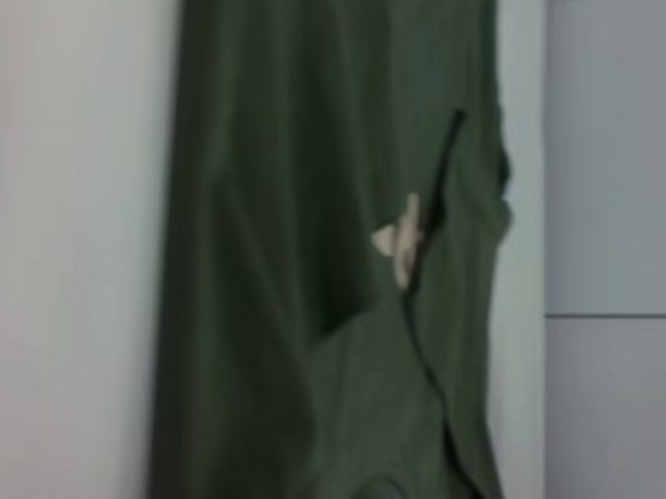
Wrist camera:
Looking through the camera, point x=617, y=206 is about 99cm away.
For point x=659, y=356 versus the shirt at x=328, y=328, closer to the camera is the shirt at x=328, y=328.
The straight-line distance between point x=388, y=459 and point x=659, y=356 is 62cm.
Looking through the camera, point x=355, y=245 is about 30cm away.
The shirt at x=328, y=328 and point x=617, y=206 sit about 76cm from each other.
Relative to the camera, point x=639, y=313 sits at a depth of 95cm.
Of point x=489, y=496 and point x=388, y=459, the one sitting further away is point x=489, y=496.
